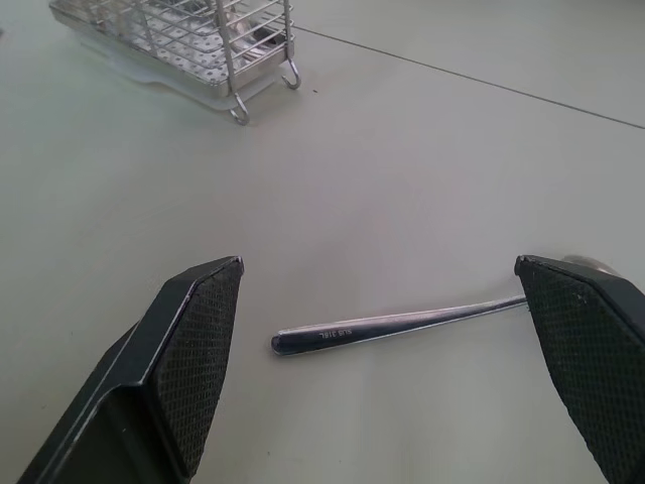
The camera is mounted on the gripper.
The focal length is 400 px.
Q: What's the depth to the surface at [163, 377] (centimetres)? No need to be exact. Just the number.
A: 6
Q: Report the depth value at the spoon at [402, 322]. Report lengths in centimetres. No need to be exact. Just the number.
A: 17
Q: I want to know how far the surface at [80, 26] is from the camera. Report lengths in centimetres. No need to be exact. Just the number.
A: 32
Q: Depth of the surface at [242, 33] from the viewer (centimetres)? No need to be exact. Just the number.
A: 27
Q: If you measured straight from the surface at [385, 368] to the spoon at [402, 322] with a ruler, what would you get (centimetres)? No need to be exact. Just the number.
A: 2
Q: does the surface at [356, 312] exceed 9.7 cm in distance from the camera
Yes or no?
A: yes
